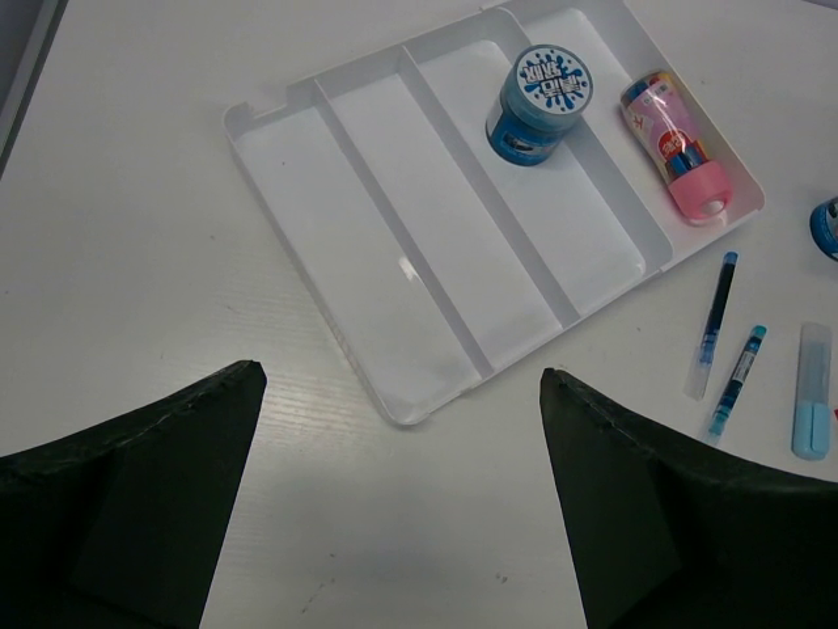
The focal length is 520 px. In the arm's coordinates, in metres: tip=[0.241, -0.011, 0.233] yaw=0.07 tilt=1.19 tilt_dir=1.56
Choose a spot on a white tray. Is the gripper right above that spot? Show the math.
White tray: at (447, 258)
Where the gripper would land: (349, 434)
Gap right in the image ≈ 0.071 m
Gap up in the image ≈ 0.136 m
Image right, in the arm's axes = (cos(yaw), sin(yaw)) = (cos(0.07), sin(0.07)) = (0.998, 0.070)
Image up, in the arm's axes = (-sin(yaw), cos(yaw)) = (-0.070, 0.998)
Move = gap right * image right + gap up * image up = 0.071 * (0.998, 0.070) + 0.136 * (-0.070, 0.998) = (0.061, 0.141) m
Goal = tip + move = (0.241, -0.011) + (0.061, 0.141) = (0.302, 0.130) m
Distance to move = sqrt(0.061^2 + 0.141^2) = 0.154 m
Lined up (within 0.02 m)? 0.154 >= 0.02, so no
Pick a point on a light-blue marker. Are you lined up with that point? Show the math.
Light-blue marker: at (749, 353)
Where the gripper would land: (349, 434)
Gap right in the image ≈ 0.334 m
Gap up in the image ≈ 0.072 m
Image right, in the arm's axes = (cos(yaw), sin(yaw)) = (cos(0.07), sin(0.07)) = (0.998, 0.070)
Image up, in the arm's axes = (-sin(yaw), cos(yaw)) = (-0.070, 0.998)
Move = gap right * image right + gap up * image up = 0.334 * (0.998, 0.070) + 0.072 * (-0.070, 0.998) = (0.328, 0.095) m
Goal = tip + move = (0.241, -0.011) + (0.328, 0.095) = (0.569, 0.084) m
Distance to move = sqrt(0.328^2 + 0.095^2) = 0.341 m
Lined up (within 0.02 m)? 0.341 >= 0.02, so no
